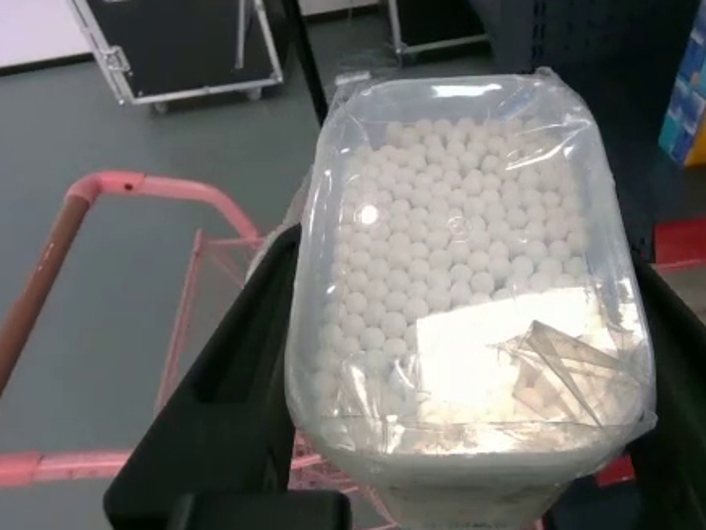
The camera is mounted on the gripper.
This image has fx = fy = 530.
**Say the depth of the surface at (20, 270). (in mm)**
about 2035 mm

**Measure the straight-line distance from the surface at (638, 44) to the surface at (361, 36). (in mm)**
about 2451 mm

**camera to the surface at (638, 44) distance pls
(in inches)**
about 24.1 in

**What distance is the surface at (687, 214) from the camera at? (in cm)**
about 41.5 cm

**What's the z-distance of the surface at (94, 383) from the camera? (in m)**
about 1.638 m

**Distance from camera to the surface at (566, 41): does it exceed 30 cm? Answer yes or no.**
yes

